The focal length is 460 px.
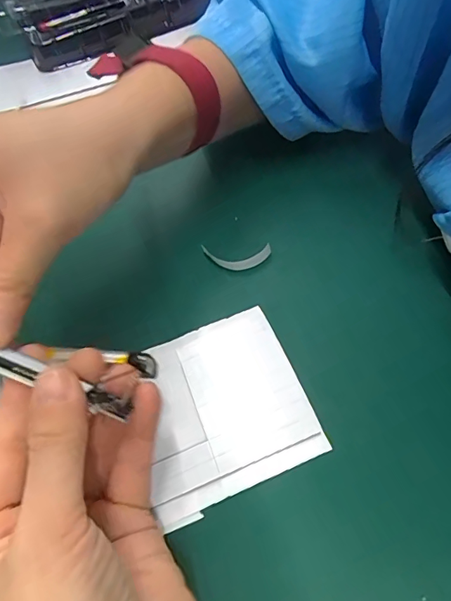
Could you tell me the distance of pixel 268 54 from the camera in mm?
238

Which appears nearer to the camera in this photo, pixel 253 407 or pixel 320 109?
pixel 253 407

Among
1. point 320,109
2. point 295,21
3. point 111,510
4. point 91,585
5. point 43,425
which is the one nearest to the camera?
point 91,585

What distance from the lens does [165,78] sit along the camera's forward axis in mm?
210

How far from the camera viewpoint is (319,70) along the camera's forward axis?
24.2cm

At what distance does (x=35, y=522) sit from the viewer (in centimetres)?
14.1

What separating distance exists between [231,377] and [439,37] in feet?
0.63

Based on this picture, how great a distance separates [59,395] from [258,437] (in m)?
0.10

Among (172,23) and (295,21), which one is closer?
(295,21)

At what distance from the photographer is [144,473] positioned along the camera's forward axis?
7.35 inches

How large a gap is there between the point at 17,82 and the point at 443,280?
0.38 metres

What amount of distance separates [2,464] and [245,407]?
4.05 inches

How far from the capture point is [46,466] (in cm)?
15.1

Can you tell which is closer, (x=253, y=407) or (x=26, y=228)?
(x=26, y=228)

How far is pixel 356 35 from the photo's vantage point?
0.23 metres

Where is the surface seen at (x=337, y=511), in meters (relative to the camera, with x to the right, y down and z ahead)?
(0.050, 0.092, 0.209)

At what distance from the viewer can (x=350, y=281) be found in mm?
257

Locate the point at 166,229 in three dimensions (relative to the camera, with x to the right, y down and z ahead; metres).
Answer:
(-0.037, -0.045, 0.283)

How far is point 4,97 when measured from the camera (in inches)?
14.96

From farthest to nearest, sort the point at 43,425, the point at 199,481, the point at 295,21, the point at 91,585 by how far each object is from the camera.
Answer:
the point at 295,21, the point at 199,481, the point at 43,425, the point at 91,585

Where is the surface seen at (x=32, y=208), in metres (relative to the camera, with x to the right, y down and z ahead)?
(-0.072, -0.034, 0.170)

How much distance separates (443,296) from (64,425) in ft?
0.64

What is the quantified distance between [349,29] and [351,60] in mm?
16
